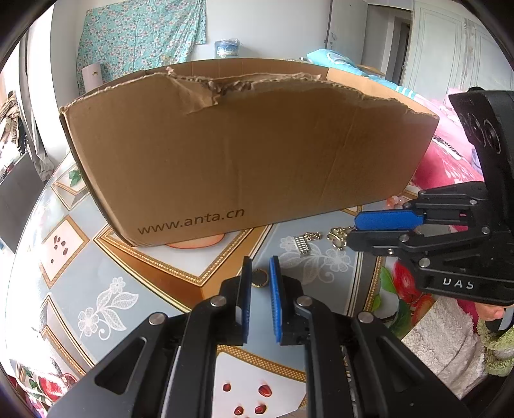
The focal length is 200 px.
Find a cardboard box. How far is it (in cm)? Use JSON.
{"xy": [211, 147], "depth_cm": 8.9}
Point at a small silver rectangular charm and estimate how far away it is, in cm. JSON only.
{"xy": [300, 241], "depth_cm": 14.8}
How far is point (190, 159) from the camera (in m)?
0.09
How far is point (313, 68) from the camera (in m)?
0.25
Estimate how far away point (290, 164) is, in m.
0.11
